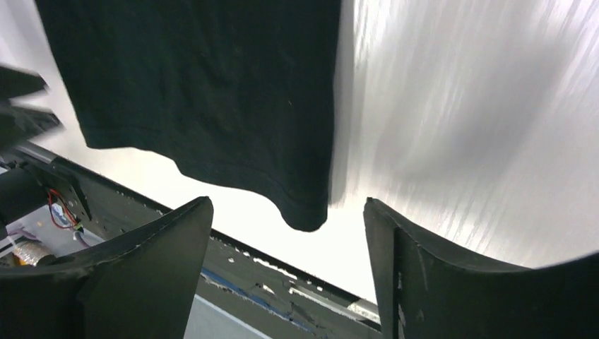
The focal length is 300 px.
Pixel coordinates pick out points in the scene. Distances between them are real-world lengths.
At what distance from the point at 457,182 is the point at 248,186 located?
0.402 ft

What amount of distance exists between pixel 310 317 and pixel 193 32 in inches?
9.33

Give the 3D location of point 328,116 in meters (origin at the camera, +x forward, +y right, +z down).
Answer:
(0.148, 0.016, -0.025)

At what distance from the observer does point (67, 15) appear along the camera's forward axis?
21.0cm

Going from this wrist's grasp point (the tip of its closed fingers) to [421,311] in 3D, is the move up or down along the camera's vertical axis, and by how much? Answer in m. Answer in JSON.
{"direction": "down", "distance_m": 0.018}

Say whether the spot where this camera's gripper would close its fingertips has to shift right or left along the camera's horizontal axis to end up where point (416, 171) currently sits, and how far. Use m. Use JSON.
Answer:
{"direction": "right", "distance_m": 0.063}

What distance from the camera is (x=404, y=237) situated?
0.299 ft

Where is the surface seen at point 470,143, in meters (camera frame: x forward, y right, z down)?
(0.126, 0.073, -0.010)

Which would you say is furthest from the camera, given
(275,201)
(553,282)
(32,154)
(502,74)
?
(32,154)

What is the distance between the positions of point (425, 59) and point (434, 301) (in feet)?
0.298

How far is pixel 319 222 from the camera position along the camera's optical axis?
18.2 centimetres

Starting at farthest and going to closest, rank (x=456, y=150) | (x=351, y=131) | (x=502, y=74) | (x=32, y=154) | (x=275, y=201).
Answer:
(x=32, y=154), (x=275, y=201), (x=351, y=131), (x=456, y=150), (x=502, y=74)

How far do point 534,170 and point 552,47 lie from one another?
4.7cm

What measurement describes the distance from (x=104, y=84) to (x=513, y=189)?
268 mm

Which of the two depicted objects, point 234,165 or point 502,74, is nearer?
point 502,74

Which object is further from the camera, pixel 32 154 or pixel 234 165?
pixel 32 154

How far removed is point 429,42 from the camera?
0.377ft

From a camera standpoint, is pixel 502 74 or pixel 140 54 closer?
pixel 502 74

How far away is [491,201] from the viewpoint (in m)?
0.134

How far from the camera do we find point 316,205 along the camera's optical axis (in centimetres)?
17.4

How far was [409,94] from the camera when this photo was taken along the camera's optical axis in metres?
0.128

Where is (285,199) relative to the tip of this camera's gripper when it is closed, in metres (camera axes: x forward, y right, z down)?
(0.031, -0.001, 0.001)

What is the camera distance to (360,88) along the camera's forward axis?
0.138 meters

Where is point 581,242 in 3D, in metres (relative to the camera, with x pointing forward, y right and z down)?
(0.124, 0.118, 0.031)

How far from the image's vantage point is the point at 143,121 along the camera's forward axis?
0.230m

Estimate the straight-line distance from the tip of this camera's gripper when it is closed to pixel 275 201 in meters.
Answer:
0.041

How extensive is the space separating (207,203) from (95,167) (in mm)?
265
